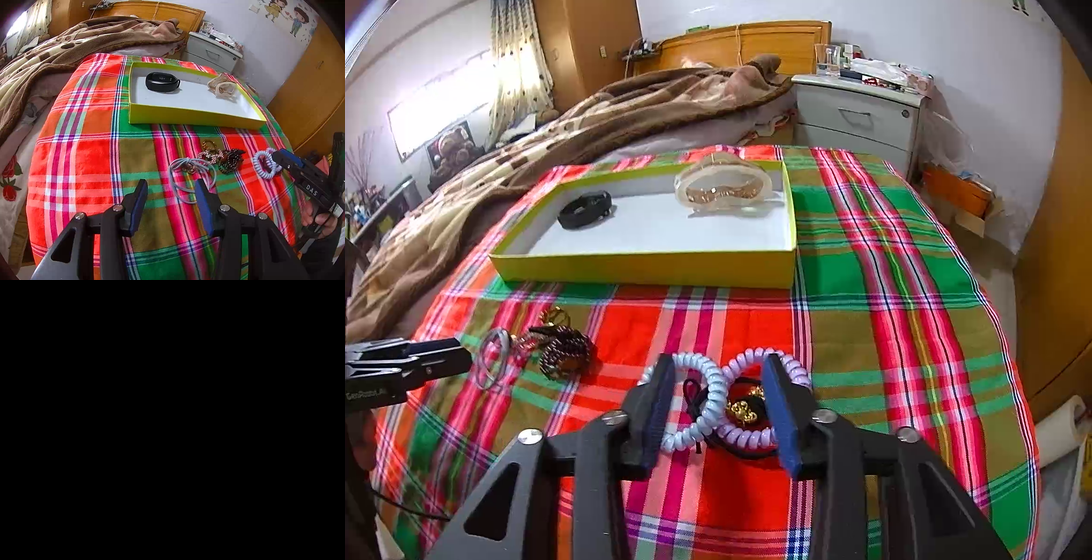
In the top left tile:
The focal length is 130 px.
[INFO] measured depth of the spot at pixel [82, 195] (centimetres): 10
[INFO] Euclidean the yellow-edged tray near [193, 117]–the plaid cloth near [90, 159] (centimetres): 14
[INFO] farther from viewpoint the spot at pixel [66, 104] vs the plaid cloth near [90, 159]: spot at pixel [66, 104]
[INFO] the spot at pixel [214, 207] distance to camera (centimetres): 8
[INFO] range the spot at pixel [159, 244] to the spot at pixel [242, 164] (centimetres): 16
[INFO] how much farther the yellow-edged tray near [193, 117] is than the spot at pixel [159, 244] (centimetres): 8
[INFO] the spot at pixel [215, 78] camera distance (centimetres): 26
